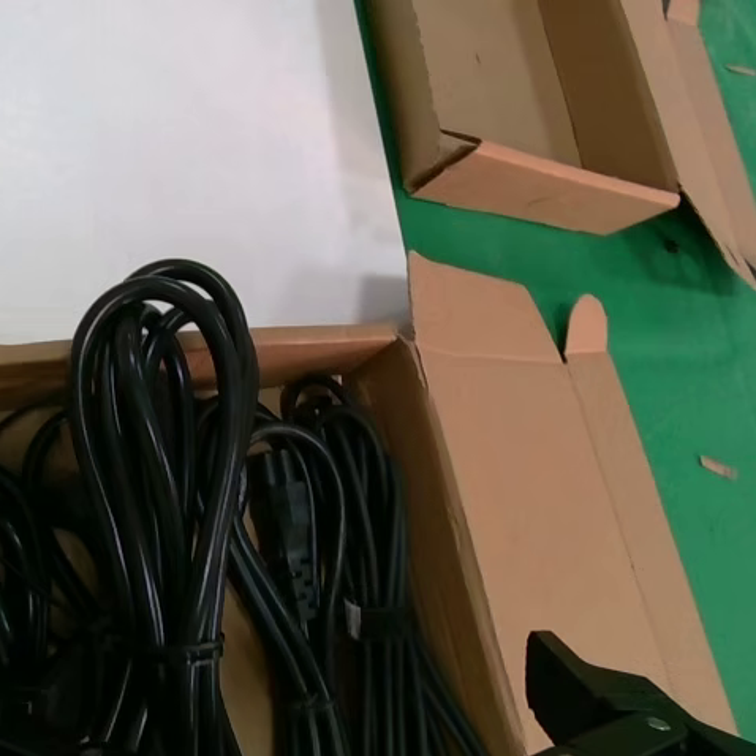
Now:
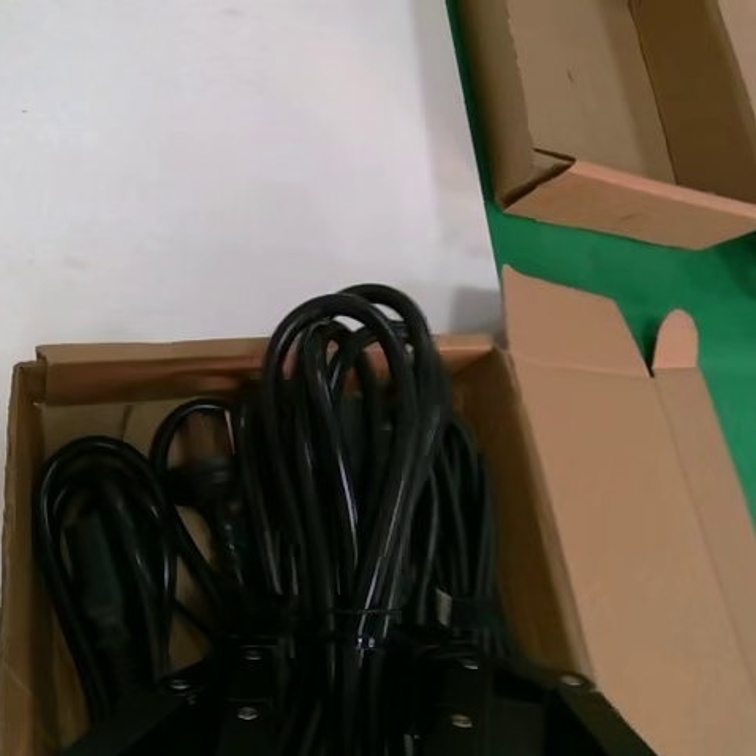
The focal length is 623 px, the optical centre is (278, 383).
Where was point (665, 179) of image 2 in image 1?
[570, 163]
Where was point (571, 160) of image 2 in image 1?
[477, 141]
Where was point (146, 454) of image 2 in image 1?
[16, 471]
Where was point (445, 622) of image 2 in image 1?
[355, 635]
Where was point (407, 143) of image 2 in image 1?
[309, 123]
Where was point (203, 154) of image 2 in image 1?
[80, 132]
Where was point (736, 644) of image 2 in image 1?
[648, 627]
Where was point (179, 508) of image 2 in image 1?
[56, 532]
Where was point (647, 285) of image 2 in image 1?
[557, 270]
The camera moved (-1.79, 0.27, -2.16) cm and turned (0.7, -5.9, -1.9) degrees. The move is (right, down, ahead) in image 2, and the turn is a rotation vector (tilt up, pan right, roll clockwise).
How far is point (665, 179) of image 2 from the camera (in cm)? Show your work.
Same point in image 1: (570, 163)
Lens distortion: small
Without the rotation = (570, 163) rotated by (-0.7, 5.9, 1.9) degrees = (659, 171)
Disparity in y = 171 − 179 = -8 px, too small to triangulate
Depth by eye ≈ 43.5 cm
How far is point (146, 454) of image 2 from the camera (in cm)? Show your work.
Same point in image 1: (16, 471)
Lens distortion: small
Without the rotation = (16, 471) rotated by (-0.7, 5.9, 1.9) degrees = (85, 468)
Disparity in x = 85 − 146 = -61 px
Pixels from centre = 85 − 278 = -193 px
Depth = (focal length × move right − pixels from centre × move ahead) ÷ disparity = (623 × (-1.79) − (-193) × (-2.16)) ÷ (-61) = (-1115.17 − 416.88) ÷ (-61) = -1532.05 ÷ (-61) = 25.1 cm
